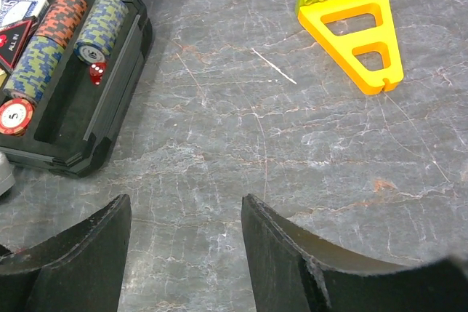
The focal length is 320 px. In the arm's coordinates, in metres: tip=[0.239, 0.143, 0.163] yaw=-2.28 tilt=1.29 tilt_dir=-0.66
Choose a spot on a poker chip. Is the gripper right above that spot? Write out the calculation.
Poker chip: pixel (94, 43)
Going straight down, the gripper lands at: (213, 246)
Offset right in the image ≈ -0.107 m
Offset up in the image ≈ 0.190 m
Image right, in the arm's axes = (cos(yaw), sin(yaw)) = (cos(-2.28), sin(-2.28)) = (-0.651, -0.759)
Image up, in the arm's axes = (-sin(yaw), cos(yaw)) = (0.759, -0.651)
Move = offset right * image right + offset up * image up = -0.107 * (-0.651, -0.759) + 0.190 * (0.759, -0.651) = (0.214, -0.042) m
Goal = tip + move = (0.239, 0.143) + (0.214, -0.042) = (0.453, 0.101) m
Length of the move = sqrt(0.214^2 + (-0.042)^2) = 0.218 m
Lined up (within 0.02 m)? 0.218 >= 0.02, so no
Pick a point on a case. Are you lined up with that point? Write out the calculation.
Case: pixel (67, 141)
Going straight down, the gripper lands at: (213, 246)
Offset right in the image ≈ -0.142 m
Offset up in the image ≈ 0.101 m
Image right, in the arm's axes = (cos(yaw), sin(yaw)) = (cos(-2.28), sin(-2.28)) = (-0.651, -0.759)
Image up, in the arm's axes = (-sin(yaw), cos(yaw)) = (0.759, -0.651)
Move = offset right * image right + offset up * image up = -0.142 * (-0.651, -0.759) + 0.101 * (0.759, -0.651) = (0.169, 0.042) m
Goal = tip + move = (0.239, 0.143) + (0.169, 0.042) = (0.408, 0.185) m
Length of the move = sqrt(0.169^2 + 0.042^2) = 0.174 m
Lined up (within 0.02 m)? 0.174 >= 0.02, so no
